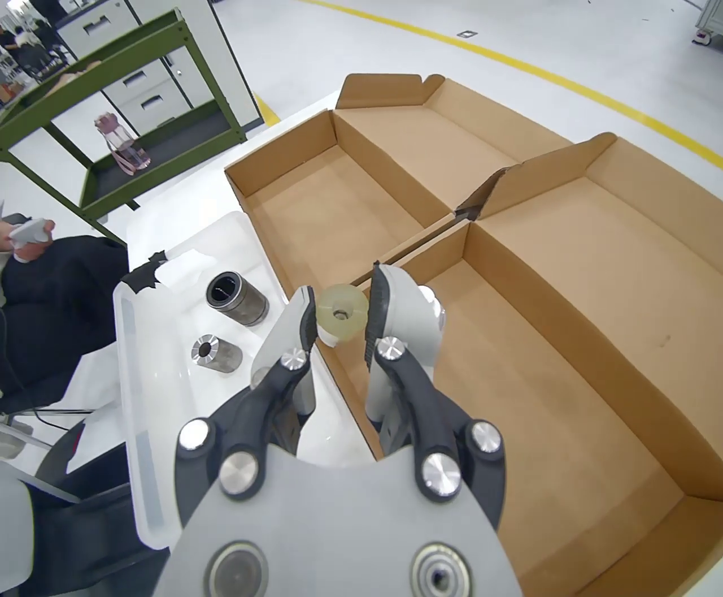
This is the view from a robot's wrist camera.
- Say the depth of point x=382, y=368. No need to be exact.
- Approx. 9 cm
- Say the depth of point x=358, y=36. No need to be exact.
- Approx. 210 cm
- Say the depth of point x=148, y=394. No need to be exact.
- Approx. 30 cm
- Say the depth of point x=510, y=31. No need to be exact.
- Approx. 166 cm
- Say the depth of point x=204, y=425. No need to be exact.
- Approx. 7 cm
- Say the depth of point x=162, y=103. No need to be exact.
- Approx. 147 cm
